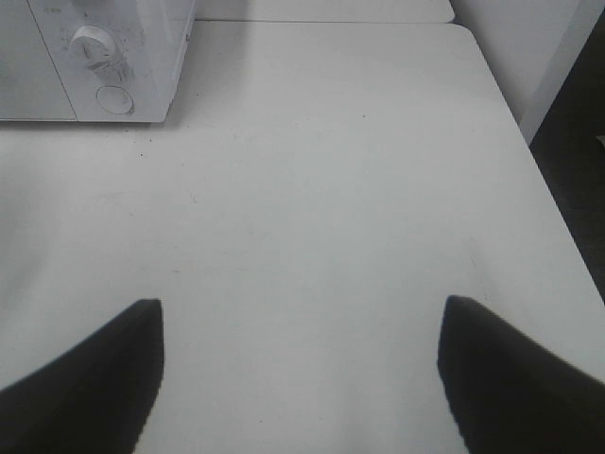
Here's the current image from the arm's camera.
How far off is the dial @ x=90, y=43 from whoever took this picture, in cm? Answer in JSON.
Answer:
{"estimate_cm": 42.2}
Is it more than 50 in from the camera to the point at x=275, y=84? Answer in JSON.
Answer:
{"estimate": false}
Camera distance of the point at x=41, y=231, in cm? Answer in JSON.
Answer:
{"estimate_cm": 43.6}
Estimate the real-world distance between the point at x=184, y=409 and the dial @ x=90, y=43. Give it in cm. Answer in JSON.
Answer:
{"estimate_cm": 31.8}
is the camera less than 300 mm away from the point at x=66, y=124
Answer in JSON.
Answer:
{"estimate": false}
